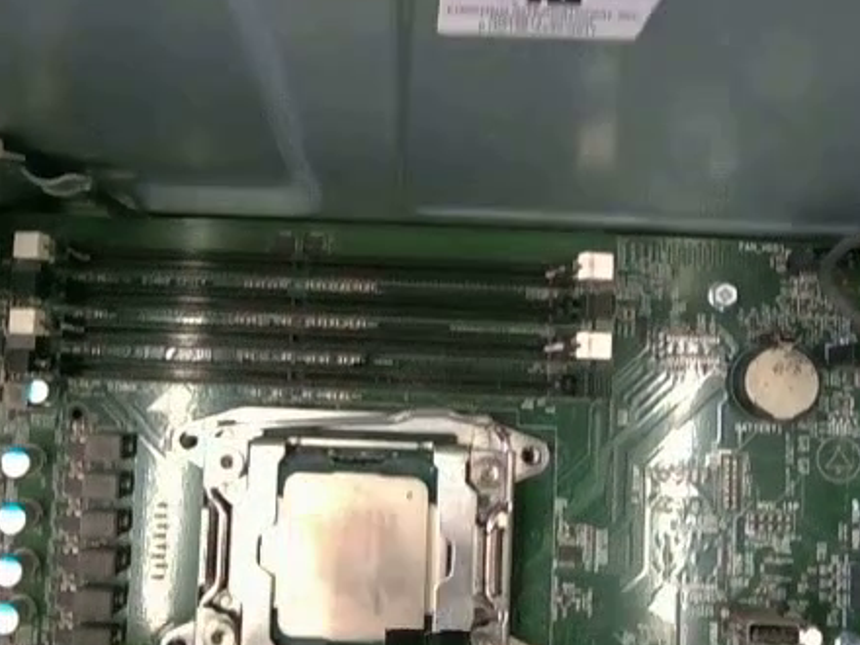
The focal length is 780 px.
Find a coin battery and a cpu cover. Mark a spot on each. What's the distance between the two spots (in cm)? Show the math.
Coin battery: at (776, 380), depth ≈ 20.7 cm
Cpu cover: at (219, 534), depth ≈ 20.7 cm
Difference in the image plane ≈ 15.5 cm
Depth difference = 20.7 − 20.7 = 0.0 cm
Straight-line distance = √(difference in the image plane² + depth difference²) = √(15.5² + 0.0²) = 15.5 cm
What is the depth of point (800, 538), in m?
0.210
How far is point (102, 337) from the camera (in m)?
0.214
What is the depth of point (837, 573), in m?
0.209
